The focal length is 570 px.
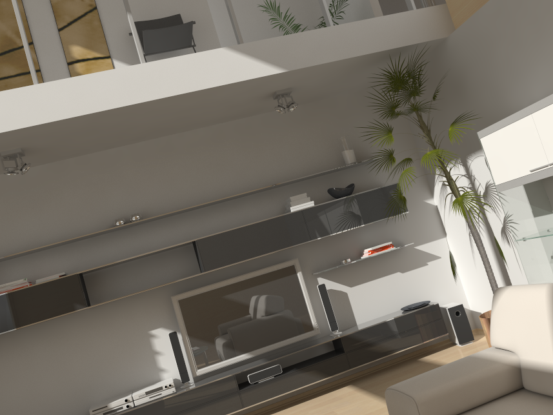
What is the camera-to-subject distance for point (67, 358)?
16.2ft

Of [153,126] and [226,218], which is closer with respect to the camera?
[153,126]

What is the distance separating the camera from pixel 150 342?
509cm

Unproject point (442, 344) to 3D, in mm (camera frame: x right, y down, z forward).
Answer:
(1639, 1352, 5677)

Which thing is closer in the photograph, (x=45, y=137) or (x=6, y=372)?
(x=45, y=137)

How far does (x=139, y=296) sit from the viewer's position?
16.8 ft

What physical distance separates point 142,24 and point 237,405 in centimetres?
359

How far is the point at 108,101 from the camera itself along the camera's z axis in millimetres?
4243

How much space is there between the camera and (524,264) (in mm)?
4194

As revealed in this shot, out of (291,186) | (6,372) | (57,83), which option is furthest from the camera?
(291,186)

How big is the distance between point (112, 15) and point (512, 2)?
3.57 metres

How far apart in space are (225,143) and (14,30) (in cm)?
219

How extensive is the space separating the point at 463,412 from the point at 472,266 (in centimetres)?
331

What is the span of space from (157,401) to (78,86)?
2601 millimetres

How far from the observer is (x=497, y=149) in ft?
13.5

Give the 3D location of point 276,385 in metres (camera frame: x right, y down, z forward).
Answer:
(0.00, 1.54, 4.98)

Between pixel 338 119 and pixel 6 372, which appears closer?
pixel 6 372

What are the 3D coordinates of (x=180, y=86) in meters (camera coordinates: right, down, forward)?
(-0.74, -0.93, 4.38)

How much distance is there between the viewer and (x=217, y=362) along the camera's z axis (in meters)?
5.10

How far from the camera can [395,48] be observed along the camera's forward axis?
191 inches

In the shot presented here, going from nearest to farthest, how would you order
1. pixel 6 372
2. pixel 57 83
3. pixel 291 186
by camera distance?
pixel 57 83 → pixel 6 372 → pixel 291 186

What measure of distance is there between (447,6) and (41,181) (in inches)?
154

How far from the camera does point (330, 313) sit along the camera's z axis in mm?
5351
